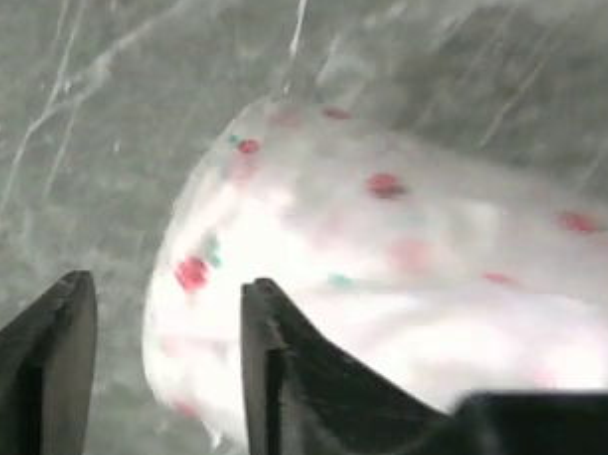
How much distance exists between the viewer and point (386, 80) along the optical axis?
11.94 inches

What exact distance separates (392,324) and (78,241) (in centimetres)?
25.3

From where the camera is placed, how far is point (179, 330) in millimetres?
217

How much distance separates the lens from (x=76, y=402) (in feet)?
0.376

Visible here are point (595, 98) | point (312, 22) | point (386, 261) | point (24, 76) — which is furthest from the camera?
point (24, 76)

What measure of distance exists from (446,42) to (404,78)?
0.066 ft

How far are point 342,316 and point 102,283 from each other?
0.229m

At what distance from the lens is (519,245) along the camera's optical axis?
0.625ft

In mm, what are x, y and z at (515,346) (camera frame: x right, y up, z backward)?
(47, -27, -185)

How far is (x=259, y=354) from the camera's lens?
11.4 centimetres

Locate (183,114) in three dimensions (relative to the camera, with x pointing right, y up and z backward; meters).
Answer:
(-0.056, 0.053, -0.358)

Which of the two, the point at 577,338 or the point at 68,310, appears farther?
the point at 577,338

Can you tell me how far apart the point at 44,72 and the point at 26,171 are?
0.058 m

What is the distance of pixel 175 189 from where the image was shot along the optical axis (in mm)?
366

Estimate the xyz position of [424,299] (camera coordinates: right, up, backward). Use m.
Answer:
(0.028, -0.017, -0.194)

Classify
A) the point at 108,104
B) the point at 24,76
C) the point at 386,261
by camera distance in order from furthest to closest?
the point at 24,76, the point at 108,104, the point at 386,261

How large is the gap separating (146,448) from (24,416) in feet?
1.084

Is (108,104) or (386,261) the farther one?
(108,104)

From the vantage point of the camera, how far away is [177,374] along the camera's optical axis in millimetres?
224

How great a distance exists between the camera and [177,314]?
0.216 meters

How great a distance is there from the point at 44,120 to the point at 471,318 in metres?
0.295

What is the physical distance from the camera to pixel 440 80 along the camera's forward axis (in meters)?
0.292

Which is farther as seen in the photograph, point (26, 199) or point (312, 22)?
point (26, 199)
